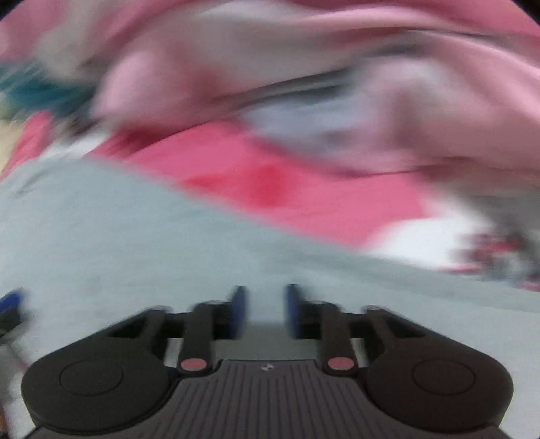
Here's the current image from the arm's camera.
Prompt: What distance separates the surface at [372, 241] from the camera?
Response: 19.7 centimeters

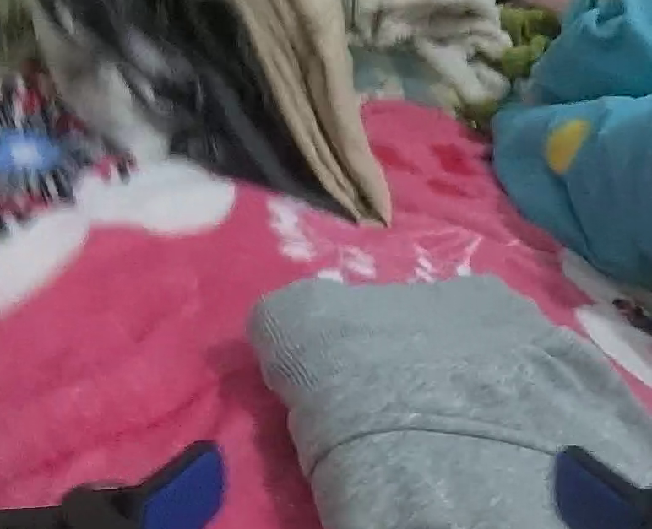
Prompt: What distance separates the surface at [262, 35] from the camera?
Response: 33.8 centimeters

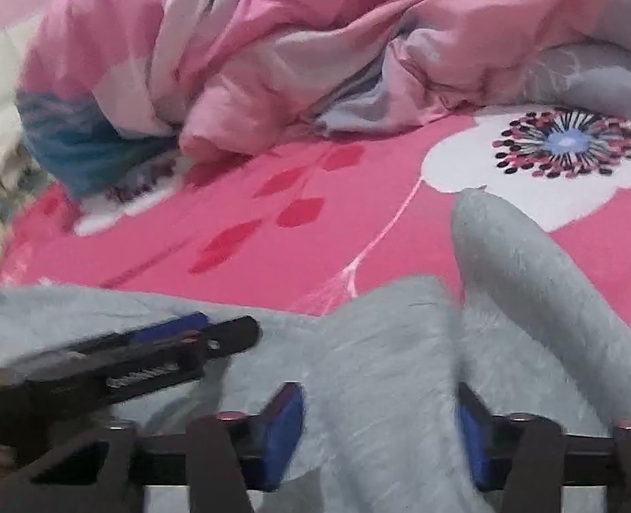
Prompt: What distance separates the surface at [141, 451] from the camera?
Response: 8.5 centimeters

